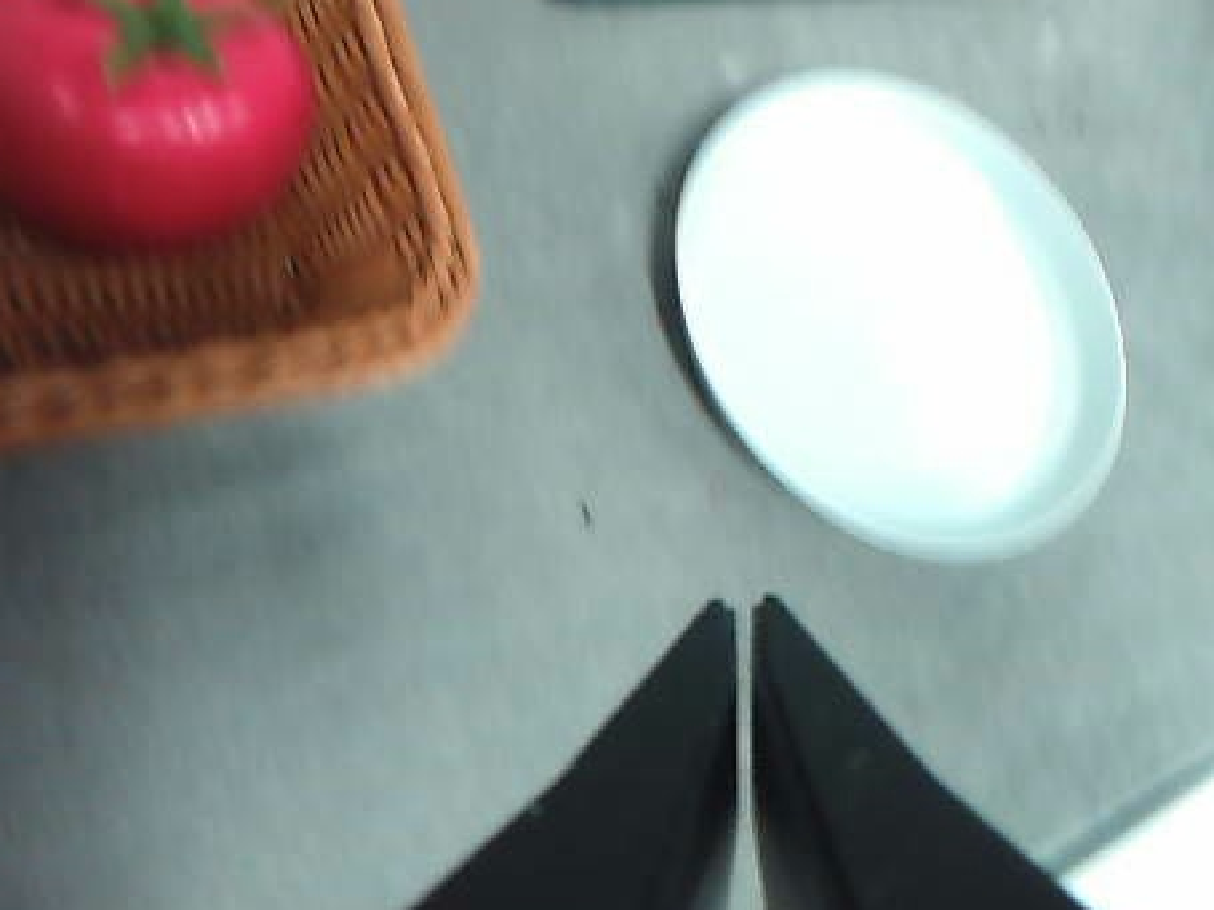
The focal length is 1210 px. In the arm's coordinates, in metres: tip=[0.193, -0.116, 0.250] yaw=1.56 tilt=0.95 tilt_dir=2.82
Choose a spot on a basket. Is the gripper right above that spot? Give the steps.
Basket: at (17, 340)
Going straight down, the gripper lands at: (395, 884)
Gap right in the image ≈ -0.115 m
Gap up in the image ≈ 0.122 m
Image right, in the arm's axes = (cos(yaw), sin(yaw)) = (cos(1.56), sin(1.56)) = (0.011, 1.000)
Image up, in the arm's axes = (-sin(yaw), cos(yaw)) = (-1.000, 0.011)
Move = gap right · image right + gap up · image up = -0.115 · (0.011, 1.000) + 0.122 · (-1.000, 0.011) = (-0.123, -0.114) m
Target = tip + move = (0.193, -0.116) + (-0.123, -0.114) = (0.070, -0.230) m
Distance to move = √((-0.123)² + (-0.114)²) = 0.168 m
Lined up (within 0.02 m)? 0.168 ≥ 0.02, so no
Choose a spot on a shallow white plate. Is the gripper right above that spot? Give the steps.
Shallow white plate: at (900, 313)
Going straight down, the gripper lands at: (395, 884)
Gap right in the image ≈ 0.154 m
Gap up in the image ≈ 0.197 m
Image right, in the arm's axes = (cos(yaw), sin(yaw)) = (cos(1.56), sin(1.56)) = (0.011, 1.000)
Image up, in the arm's axes = (-sin(yaw), cos(yaw)) = (-1.000, 0.011)
Move = gap right · image right + gap up · image up = 0.154 · (0.011, 1.000) + 0.197 · (-1.000, 0.011) = (-0.195, 0.156) m
Target = tip + move = (0.193, -0.116) + (-0.195, 0.156) = (-0.002, 0.040) m
Distance to move = √((-0.195)² + 0.156²) = 0.250 m
Lined up (within 0.02 m)? 0.250 ≥ 0.02, so no
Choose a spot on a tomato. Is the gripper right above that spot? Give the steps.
Tomato: at (124, 94)
Going straight down, the gripper lands at: (395, 884)
Gap right in the image ≈ -0.096 m
Gap up in the image ≈ 0.151 m
Image right, in the arm's axes = (cos(yaw), sin(yaw)) = (cos(1.56), sin(1.56)) = (0.011, 1.000)
Image up, in the arm's axes = (-sin(yaw), cos(yaw)) = (-1.000, 0.011)
Move = gap right · image right + gap up · image up = -0.096 · (0.011, 1.000) + 0.151 · (-1.000, 0.011) = (-0.152, -0.094) m
Target = tip + move = (0.193, -0.116) + (-0.152, -0.094) = (0.041, -0.210) m
Distance to move = √((-0.152)² + (-0.094)²) = 0.179 m
Lined up (within 0.02 m)? 0.179 ≥ 0.02, so no
